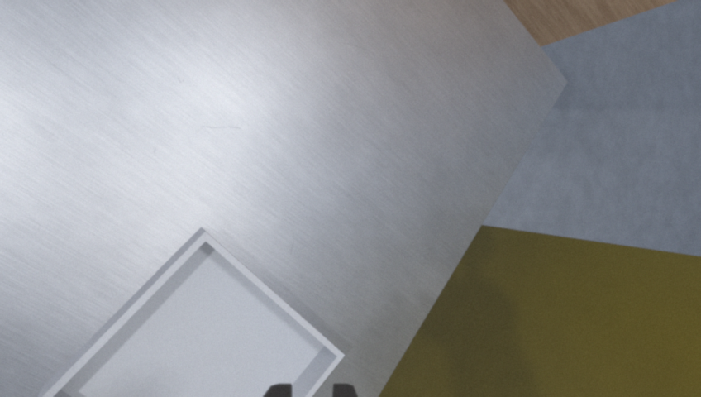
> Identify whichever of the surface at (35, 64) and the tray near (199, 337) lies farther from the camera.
the tray near (199, 337)
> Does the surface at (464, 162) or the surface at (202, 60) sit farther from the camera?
the surface at (464, 162)
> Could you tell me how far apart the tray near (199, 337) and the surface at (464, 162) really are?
~27 cm
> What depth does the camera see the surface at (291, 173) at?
~34 cm
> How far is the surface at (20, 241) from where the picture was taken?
~27 cm
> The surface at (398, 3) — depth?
~37 cm
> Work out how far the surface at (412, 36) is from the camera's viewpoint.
~38 cm
